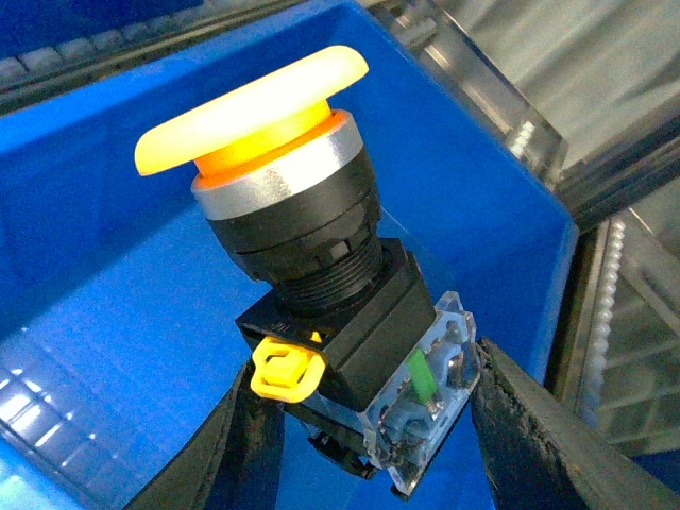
The yellow cap located at (266, 114) measures 1.1 centimeters across.
The distance from the camera to the yellow cap located at (266, 114) is 6.5 centimeters.
At its longest, the yellow cap located at (266, 114) measures roughly 4.3 centimeters.
